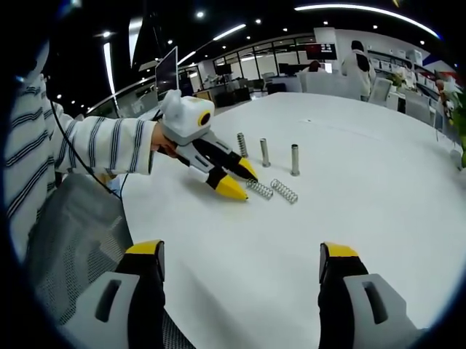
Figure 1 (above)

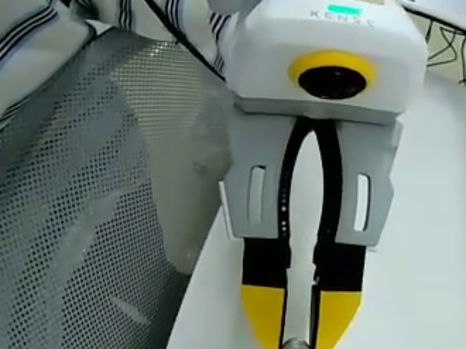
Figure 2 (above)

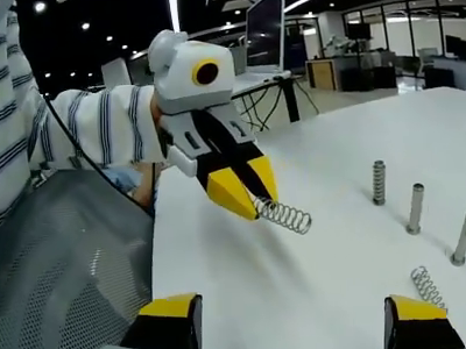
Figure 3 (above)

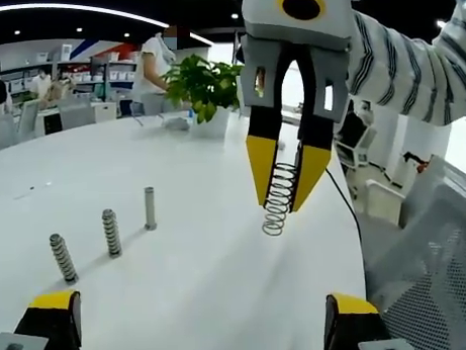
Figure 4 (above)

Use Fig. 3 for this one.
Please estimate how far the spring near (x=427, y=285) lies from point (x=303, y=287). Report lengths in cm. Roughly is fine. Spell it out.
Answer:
Eleven centimetres
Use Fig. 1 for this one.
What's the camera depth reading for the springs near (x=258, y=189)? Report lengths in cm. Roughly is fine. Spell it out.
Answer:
Twenty-six centimetres
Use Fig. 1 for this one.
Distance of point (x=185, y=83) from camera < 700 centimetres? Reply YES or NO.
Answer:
YES
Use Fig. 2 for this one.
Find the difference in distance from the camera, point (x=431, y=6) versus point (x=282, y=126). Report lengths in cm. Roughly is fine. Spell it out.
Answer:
Nineteen centimetres
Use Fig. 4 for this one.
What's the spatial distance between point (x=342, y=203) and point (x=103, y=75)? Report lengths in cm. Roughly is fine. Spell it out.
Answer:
Four hundred sixty-two centimetres
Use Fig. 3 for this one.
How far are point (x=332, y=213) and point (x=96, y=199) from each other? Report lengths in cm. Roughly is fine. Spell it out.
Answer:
Thirty-five centimetres
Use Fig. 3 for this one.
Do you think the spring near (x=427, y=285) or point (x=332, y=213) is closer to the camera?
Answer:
The spring near (x=427, y=285)
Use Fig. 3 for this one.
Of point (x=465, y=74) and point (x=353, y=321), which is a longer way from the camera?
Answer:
Point (x=465, y=74)
